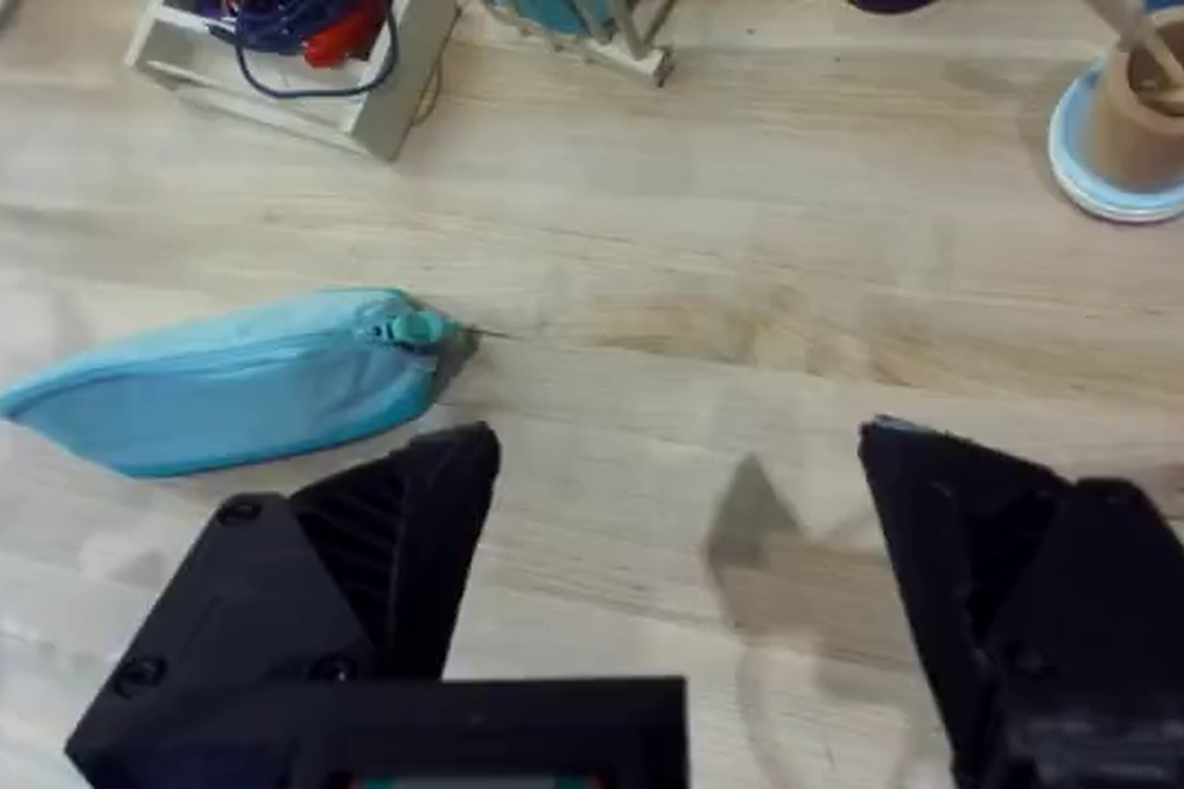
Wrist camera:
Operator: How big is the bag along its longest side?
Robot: 9.5 inches end to end.
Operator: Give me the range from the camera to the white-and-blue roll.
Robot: Roughly 15.0 inches from the viewpoint.
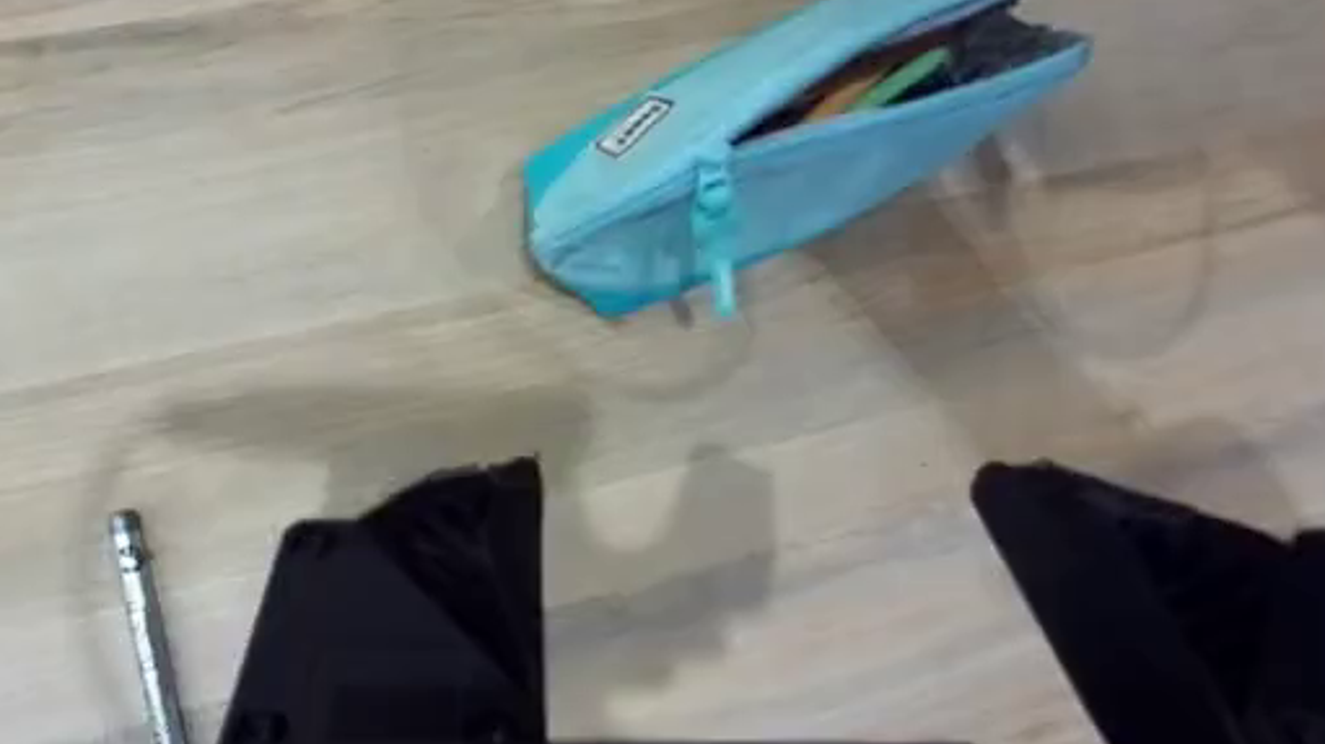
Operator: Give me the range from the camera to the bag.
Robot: Roughly 13.1 inches from the viewpoint.
